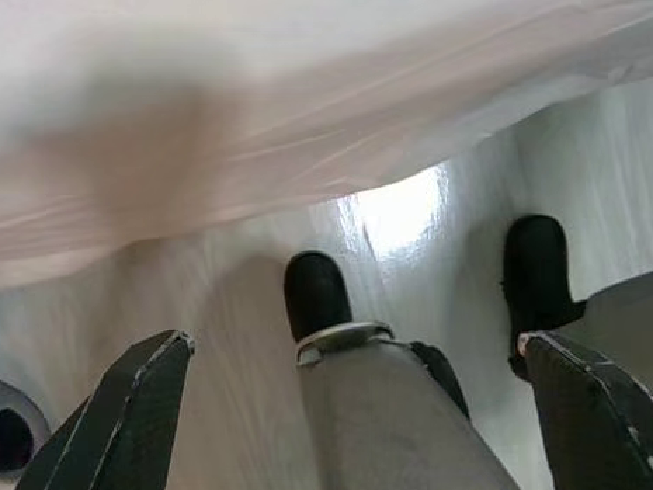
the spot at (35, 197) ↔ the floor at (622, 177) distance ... 60.3 cm
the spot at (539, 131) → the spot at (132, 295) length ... 48.1 cm
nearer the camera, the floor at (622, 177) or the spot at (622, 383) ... The spot at (622, 383)
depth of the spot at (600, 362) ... 9.1 cm
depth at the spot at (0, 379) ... 61.6 cm
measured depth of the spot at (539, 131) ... 63.3 cm
